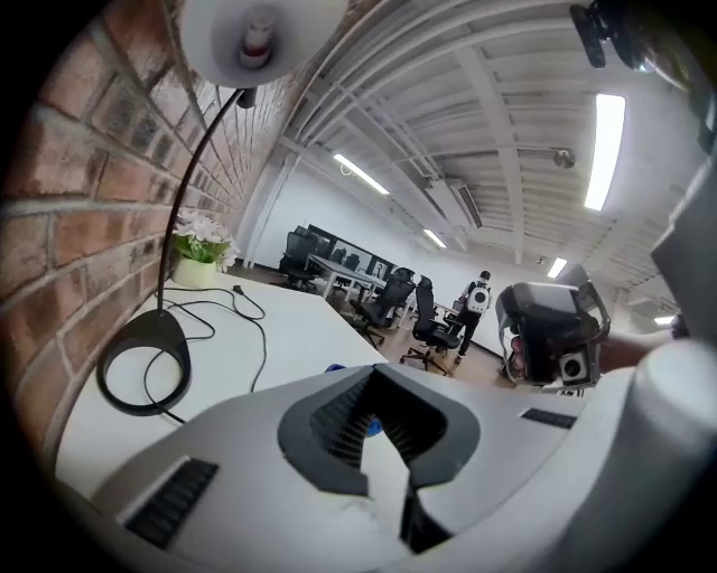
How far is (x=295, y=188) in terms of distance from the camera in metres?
3.085

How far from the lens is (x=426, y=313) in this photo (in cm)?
214.5

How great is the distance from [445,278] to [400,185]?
2973 mm

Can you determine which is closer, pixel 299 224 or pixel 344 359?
pixel 344 359

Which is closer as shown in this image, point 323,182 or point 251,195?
point 251,195

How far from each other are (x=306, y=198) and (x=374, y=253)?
7.416ft

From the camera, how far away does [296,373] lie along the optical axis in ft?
0.915

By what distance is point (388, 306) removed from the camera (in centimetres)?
202.5

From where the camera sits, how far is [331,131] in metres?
2.278

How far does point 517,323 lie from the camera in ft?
0.384

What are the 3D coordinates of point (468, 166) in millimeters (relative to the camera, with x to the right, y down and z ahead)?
(1412, -1675, 2007)

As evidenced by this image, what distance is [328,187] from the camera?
348.4 centimetres

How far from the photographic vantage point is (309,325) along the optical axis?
49.2 centimetres

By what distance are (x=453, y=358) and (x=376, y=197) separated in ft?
12.564

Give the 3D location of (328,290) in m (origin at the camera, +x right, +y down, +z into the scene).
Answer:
(-0.619, 0.149, 2.356)

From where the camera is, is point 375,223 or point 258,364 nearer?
point 258,364

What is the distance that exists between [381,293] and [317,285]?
2032mm

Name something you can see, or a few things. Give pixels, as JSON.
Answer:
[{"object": "blue cloth", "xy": [334, 367]}]
